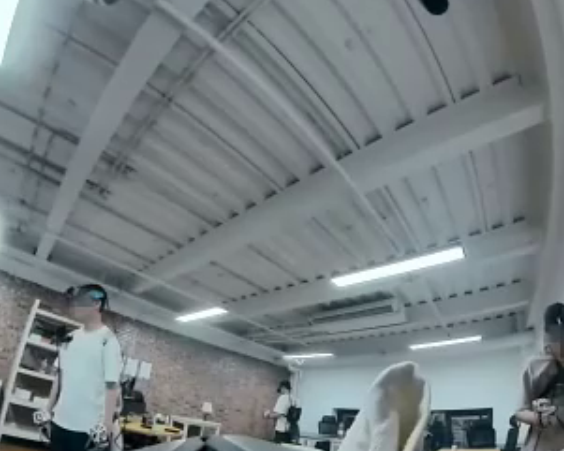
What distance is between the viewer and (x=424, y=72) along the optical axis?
1.796 metres

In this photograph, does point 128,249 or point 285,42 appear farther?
point 128,249

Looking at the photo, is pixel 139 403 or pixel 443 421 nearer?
pixel 139 403

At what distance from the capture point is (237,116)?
6.774 feet

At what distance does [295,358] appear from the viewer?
226.22 inches

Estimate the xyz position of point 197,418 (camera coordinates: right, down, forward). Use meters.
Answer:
(-1.531, 3.797, 4.554)

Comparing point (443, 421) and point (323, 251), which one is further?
point (443, 421)

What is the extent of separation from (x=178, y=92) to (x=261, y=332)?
4923mm

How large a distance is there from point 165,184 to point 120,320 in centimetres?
311.1

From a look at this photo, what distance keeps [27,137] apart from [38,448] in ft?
12.511

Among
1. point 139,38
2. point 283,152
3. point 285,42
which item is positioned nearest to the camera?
point 139,38

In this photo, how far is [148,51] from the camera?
131.4 centimetres

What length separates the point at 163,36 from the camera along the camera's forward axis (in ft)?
4.144

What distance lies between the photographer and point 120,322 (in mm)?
4205

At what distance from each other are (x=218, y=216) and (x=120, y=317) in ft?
9.759

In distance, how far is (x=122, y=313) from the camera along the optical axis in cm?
426.3

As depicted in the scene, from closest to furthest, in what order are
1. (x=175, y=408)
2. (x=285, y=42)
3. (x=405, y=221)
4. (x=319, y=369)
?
1. (x=285, y=42)
2. (x=405, y=221)
3. (x=175, y=408)
4. (x=319, y=369)

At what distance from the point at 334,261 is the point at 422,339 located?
10.709 feet

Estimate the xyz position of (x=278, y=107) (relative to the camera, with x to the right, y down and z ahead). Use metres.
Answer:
(-0.005, -0.823, 2.014)

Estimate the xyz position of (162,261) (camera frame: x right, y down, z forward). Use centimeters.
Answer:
(-169.6, 46.7, 378.1)

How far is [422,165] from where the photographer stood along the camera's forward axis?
1995 millimetres

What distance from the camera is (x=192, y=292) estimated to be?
4.704 metres

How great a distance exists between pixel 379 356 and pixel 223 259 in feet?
13.027
